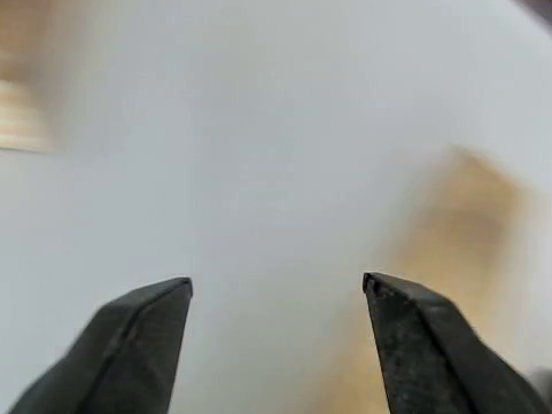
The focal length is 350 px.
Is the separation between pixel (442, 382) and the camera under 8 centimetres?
Yes.
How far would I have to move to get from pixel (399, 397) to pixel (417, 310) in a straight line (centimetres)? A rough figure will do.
2
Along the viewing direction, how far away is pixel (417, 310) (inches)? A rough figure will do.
3
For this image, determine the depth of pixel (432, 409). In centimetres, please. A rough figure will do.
6
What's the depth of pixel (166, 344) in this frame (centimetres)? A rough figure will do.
8
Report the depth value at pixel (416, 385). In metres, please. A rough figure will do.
0.06
